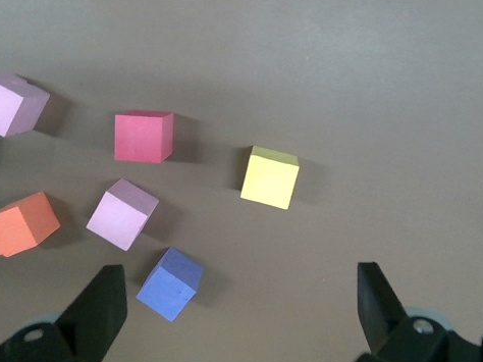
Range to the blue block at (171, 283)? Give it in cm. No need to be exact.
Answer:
53
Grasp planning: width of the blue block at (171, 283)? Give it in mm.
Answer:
63
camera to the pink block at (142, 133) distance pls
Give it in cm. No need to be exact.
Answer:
49
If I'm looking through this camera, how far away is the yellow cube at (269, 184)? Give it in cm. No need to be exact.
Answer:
50
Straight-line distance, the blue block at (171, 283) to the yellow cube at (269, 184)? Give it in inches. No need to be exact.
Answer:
8
